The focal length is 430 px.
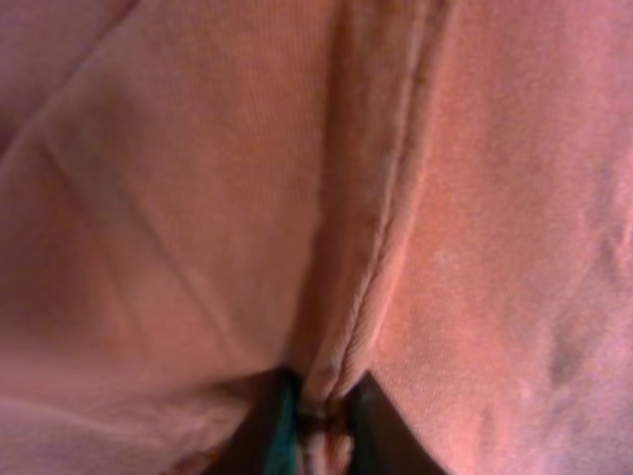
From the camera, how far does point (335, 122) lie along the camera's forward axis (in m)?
0.073

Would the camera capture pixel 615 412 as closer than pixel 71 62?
No

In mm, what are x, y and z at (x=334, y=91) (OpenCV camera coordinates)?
(3, -25, 72)

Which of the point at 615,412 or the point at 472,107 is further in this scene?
the point at 615,412

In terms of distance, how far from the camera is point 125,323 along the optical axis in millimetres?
84

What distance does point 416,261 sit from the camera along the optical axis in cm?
8.2

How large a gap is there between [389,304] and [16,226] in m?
0.071

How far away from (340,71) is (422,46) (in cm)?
1.4

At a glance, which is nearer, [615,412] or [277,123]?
[277,123]

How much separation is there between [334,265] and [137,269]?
0.037 m

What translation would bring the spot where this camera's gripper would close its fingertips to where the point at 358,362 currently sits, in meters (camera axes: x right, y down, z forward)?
(0.007, -0.009, -0.011)

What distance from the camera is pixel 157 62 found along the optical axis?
0.069m

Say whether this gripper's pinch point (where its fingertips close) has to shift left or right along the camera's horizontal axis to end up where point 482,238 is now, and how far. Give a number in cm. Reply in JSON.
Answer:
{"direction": "right", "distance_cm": 3.1}

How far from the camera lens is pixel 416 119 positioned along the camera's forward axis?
0.071 meters

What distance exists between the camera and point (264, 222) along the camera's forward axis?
79mm

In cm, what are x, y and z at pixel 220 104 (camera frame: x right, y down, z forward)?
(-1.6, -2.2, 7.2)

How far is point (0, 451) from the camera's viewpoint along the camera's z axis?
0.318ft

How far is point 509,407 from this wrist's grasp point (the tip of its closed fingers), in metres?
0.043

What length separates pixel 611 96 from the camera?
72mm

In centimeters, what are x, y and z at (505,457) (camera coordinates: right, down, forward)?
(4.6, 5.3, 10.2)

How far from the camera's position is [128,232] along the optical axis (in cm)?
7.8

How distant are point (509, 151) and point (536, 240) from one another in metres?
0.019

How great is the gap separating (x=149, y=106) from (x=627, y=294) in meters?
0.097

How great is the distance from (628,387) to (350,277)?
6.9 cm
